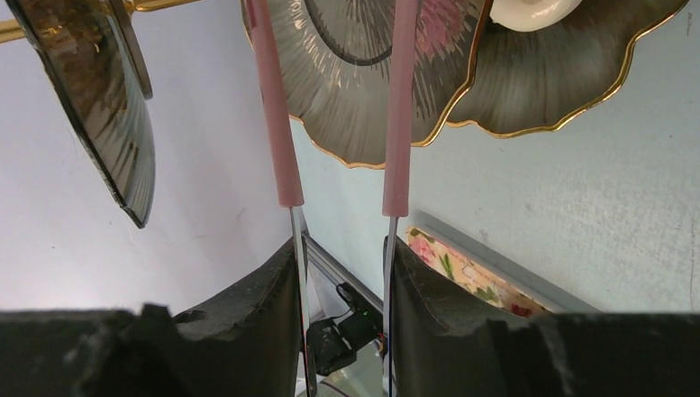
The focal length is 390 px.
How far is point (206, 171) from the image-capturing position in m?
0.80

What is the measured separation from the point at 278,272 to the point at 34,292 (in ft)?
2.73

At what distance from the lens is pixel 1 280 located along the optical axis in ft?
2.17

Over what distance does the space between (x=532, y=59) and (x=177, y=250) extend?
783 mm

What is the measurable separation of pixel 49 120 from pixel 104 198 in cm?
16.0

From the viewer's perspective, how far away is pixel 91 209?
2.299 feet

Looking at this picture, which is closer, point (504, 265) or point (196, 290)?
point (504, 265)

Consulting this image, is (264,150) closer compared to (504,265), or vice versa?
(504,265)

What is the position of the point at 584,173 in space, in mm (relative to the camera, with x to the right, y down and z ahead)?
(163, -17, 269)

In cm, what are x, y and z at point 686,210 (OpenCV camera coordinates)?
(19.6, 0.7, 22.6)

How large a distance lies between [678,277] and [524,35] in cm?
18.2

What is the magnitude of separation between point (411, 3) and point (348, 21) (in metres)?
0.10

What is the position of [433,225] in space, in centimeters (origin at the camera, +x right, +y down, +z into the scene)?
(9.7, 3.1, 45.4)

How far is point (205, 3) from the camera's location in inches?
26.78

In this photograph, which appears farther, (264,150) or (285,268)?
(264,150)

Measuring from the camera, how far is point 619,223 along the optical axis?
0.26 m

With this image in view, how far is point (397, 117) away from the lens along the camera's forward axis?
11.9 centimetres

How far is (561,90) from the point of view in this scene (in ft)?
0.74

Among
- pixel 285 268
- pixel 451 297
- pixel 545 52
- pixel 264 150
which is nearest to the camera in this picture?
pixel 451 297

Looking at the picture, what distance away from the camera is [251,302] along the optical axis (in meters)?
0.08

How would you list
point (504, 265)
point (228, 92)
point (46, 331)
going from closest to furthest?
point (46, 331) < point (504, 265) < point (228, 92)

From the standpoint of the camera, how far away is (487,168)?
0.34 metres

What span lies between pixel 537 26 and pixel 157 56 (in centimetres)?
65.7
